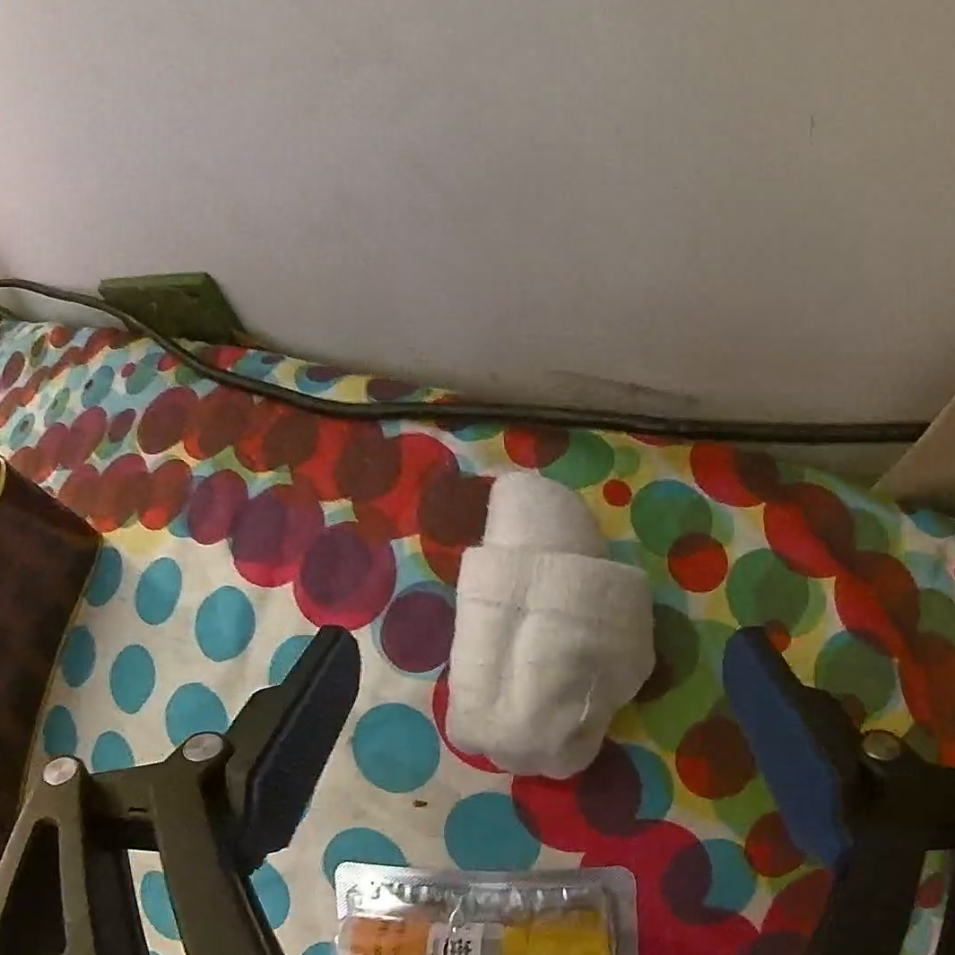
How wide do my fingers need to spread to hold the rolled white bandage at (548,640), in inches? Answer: Roughly 1.7 inches.
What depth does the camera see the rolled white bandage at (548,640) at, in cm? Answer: The depth is 10.5 centimeters.
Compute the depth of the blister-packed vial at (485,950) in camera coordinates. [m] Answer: 0.089 meters from the camera.
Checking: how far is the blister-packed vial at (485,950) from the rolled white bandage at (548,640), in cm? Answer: Around 7.5 centimeters, point to point.
